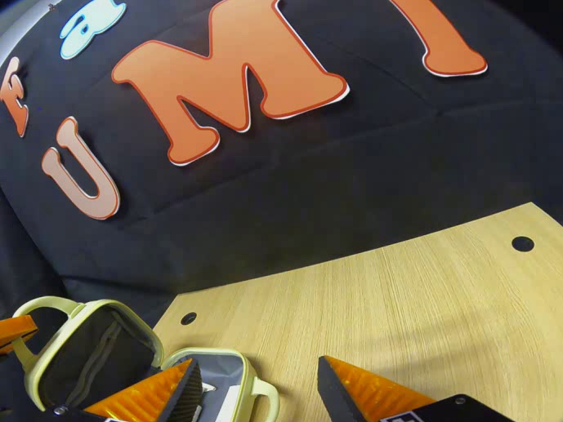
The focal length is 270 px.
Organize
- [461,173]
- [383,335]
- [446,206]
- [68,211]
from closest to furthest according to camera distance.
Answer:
[383,335], [461,173], [446,206], [68,211]

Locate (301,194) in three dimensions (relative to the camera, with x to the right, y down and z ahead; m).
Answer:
(0.040, -0.036, 0.504)

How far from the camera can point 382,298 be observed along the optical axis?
0.444 m

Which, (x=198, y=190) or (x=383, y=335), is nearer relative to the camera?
(x=383, y=335)

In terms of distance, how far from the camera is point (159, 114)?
434 millimetres

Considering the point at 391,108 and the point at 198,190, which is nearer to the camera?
the point at 391,108

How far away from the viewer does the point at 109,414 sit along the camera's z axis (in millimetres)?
57

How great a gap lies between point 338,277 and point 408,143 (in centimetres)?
34.9

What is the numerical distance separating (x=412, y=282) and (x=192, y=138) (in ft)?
1.692

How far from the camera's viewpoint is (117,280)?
702mm

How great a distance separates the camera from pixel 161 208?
1.798ft

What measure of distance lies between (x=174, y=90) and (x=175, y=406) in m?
0.503

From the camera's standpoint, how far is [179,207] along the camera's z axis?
544 mm

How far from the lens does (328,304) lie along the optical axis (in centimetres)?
48.8

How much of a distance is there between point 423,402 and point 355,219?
46.5 centimetres

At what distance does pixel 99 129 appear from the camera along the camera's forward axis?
0.454 metres

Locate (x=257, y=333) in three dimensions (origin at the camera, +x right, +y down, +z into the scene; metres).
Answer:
(-0.044, 0.283, 0.482)

